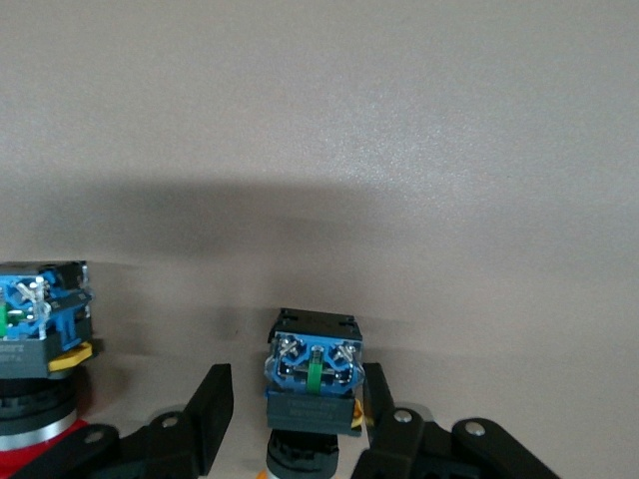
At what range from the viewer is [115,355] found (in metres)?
0.171

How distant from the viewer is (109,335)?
169 mm

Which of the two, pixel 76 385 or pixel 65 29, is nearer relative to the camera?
pixel 65 29

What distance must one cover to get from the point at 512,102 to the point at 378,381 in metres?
0.125

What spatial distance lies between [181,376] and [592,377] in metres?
0.191

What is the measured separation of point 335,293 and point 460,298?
0.183 feet

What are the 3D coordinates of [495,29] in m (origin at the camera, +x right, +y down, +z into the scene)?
(0.070, -0.086, 0.155)

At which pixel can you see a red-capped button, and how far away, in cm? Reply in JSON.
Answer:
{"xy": [40, 330], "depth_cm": 14.1}

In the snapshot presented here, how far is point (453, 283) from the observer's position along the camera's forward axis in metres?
0.171

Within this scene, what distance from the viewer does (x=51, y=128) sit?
15.5cm

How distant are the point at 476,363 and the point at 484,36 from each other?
141 millimetres

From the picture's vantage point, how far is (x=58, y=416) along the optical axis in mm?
152

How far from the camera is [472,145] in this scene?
16.2 centimetres

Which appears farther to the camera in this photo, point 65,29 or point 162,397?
point 162,397

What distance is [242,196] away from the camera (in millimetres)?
162

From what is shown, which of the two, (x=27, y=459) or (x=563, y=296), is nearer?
(x=27, y=459)

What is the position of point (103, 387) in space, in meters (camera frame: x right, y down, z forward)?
(-0.099, 0.066, 0.173)

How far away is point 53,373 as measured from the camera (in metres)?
0.145
